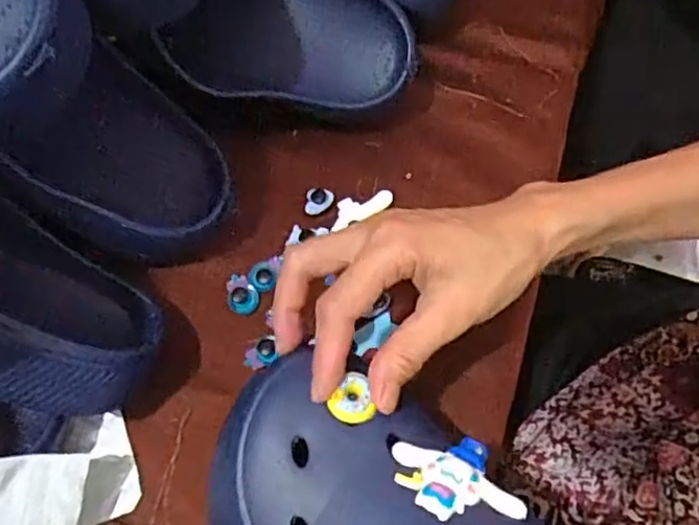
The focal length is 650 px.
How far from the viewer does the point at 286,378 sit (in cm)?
31.7

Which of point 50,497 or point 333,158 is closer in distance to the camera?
point 50,497

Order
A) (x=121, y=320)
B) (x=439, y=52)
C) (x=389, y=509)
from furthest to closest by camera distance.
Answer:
(x=439, y=52) → (x=121, y=320) → (x=389, y=509)

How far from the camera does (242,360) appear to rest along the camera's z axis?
393 mm

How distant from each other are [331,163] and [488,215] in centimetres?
16.1

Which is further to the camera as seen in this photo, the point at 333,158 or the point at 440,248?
the point at 333,158

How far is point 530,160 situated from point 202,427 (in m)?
0.279

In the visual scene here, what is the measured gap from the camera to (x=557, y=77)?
481 millimetres

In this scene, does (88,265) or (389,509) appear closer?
(389,509)

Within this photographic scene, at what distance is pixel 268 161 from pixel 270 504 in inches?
9.71

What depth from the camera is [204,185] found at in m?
0.411

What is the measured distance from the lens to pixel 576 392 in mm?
448

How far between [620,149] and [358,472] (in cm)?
48.8

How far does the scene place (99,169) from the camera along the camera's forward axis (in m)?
0.391

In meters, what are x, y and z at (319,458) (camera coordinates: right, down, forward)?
(-0.014, 0.089, 0.296)

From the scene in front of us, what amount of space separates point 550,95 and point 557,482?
27.2 cm

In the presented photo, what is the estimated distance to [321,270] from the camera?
1.035 feet

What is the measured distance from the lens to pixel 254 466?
0.987 ft

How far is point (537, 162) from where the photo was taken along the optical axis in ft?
1.498

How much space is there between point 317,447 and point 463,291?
9.8 cm

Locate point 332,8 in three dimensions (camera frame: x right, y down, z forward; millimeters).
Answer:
(-11, -167, 429)

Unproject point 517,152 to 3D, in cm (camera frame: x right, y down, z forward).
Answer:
(11.7, -7.7, 45.4)

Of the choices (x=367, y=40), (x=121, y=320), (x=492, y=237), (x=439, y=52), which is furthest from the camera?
(x=439, y=52)
